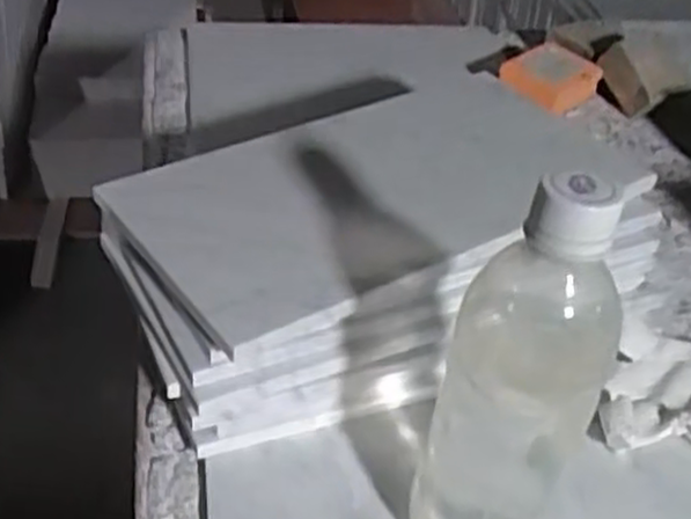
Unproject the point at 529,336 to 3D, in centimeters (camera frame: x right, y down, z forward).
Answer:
(7.9, 3.3, 39.7)

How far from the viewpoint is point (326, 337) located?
478 millimetres

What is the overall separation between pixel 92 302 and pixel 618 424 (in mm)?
1299

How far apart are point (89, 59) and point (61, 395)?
69.4cm

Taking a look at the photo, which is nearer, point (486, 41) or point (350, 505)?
point (350, 505)

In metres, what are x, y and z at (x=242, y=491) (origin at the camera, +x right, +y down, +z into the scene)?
(-0.055, 0.124, 0.473)

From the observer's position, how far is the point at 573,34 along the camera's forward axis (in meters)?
0.906

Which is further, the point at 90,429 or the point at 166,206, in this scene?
the point at 90,429

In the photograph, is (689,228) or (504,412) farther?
(689,228)

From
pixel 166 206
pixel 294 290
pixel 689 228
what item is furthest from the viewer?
pixel 689 228

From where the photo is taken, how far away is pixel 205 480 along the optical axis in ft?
1.556

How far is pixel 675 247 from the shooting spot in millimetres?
689

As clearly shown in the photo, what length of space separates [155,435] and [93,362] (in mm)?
1187

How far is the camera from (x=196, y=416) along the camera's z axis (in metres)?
0.458

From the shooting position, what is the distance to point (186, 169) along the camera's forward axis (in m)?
0.532

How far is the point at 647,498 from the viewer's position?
0.490 m

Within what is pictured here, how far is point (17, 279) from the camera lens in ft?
5.383

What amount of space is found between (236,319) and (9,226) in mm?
1345

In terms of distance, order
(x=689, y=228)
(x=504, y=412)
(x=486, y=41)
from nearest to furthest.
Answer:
(x=504, y=412) < (x=689, y=228) < (x=486, y=41)

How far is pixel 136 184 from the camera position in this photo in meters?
0.519

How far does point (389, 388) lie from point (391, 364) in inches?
0.72

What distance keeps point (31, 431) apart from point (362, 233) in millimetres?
1273

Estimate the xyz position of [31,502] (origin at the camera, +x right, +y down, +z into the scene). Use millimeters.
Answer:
(-553, 429, 1532)
